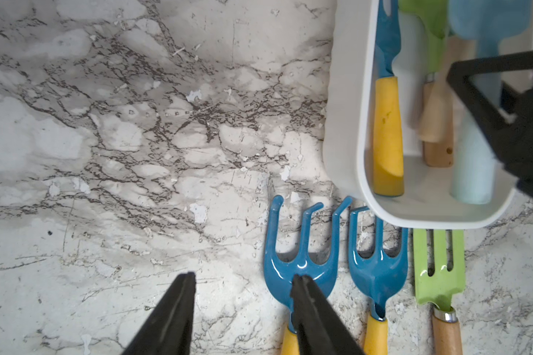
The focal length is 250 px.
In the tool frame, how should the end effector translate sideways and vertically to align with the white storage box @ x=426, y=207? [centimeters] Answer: 15.7 to the right, then 5.0 down
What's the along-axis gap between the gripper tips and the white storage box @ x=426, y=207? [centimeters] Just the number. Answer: 10.4
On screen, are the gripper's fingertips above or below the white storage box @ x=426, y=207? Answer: below
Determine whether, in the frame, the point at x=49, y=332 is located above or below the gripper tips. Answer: below
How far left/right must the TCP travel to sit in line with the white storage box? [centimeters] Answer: 15.7 to the right
